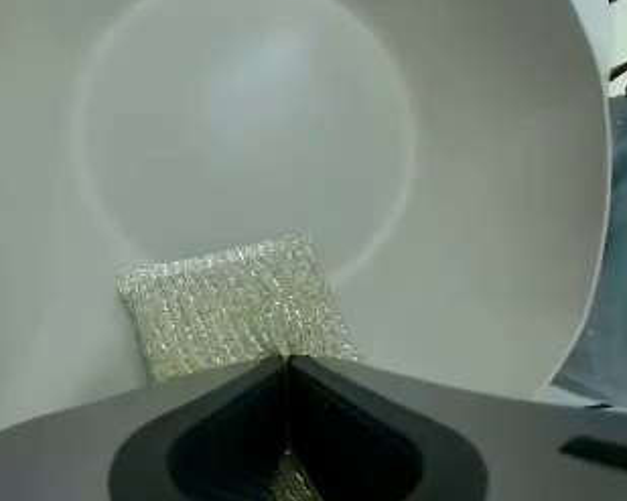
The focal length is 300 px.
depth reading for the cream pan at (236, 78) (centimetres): 13.0
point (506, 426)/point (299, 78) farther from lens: point (299, 78)
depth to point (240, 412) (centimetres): 8.1
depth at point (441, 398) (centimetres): 7.4
